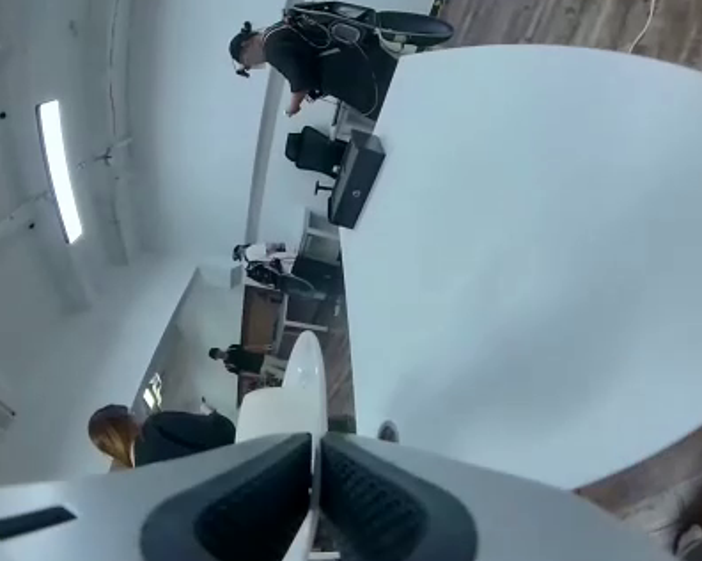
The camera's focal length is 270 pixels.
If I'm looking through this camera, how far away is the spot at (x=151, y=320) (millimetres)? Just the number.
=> 2459
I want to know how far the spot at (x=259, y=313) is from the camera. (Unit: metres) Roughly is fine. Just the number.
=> 3.87
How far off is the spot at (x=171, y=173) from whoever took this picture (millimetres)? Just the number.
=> 2633
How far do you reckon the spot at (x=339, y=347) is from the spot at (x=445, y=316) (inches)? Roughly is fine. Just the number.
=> 116
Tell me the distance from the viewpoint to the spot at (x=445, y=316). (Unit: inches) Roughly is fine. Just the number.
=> 13
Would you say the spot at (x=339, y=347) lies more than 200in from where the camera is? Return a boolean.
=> False
